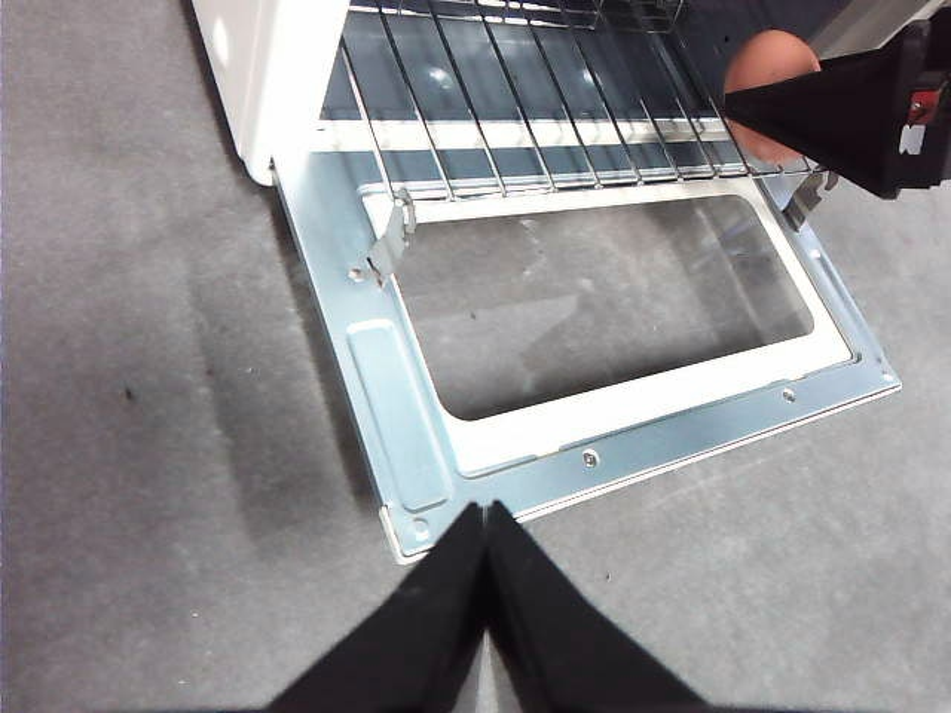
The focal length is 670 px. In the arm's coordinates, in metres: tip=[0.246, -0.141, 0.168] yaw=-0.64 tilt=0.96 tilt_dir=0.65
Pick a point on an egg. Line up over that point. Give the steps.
Egg: pixel (766, 76)
Spot straight below the gripper: (339, 646)
Offset right in the image ≈ 0.148 m
Offset up in the image ≈ 0.233 m
Image right, in the arm's axes = (cos(yaw), sin(yaw)) = (cos(-0.64), sin(-0.64)) = (0.802, -0.597)
Image up, in the arm's axes = (-sin(yaw), cos(yaw)) = (0.597, 0.802)
Move = offset right × image right + offset up × image up = 0.148 × (0.802, -0.597) + 0.233 × (0.597, 0.802) = (0.258, 0.099) m
Target = tip + move = (0.246, -0.141) + (0.258, 0.099) = (0.504, -0.042) m
Length of the move = √(0.258² + 0.099²) = 0.276 m
Lined up before the move (within 0.02 m)? 0.276 ≥ 0.02, so no
